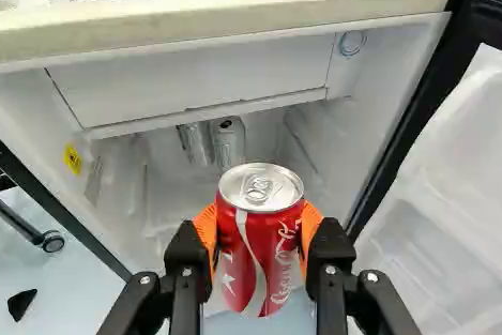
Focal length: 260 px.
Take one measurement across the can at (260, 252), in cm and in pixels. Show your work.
Real size ~ 11.2 cm
Edge pixels: (260, 163), (260, 316)
Size in pixels = 316 - 163 = 153 px
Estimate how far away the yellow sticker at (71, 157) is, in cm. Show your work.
Real size ~ 3.1 cm
Edge pixels: (64, 148), (81, 170)
Size in pixels = sqrt((81 - 64)**2 + (170 - 148)**2) = 28 px
Depth = focal length * real size / size in pixels = 260 * 3.1 / 28 = 28.8 cm
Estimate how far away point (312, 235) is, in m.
0.149
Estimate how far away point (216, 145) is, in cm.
46.7
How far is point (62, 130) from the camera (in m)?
0.262
